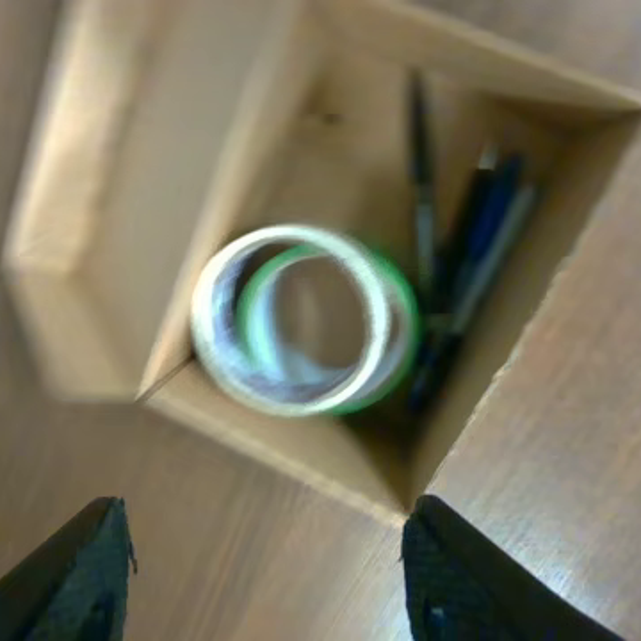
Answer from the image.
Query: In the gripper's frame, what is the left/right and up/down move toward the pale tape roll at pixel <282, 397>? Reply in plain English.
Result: In the tool frame, pointing the fingers straight at the pale tape roll at pixel <282, 397> calls for a shift of 0.2 cm right and 8.5 cm down.
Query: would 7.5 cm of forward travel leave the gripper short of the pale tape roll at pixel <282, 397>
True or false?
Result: True
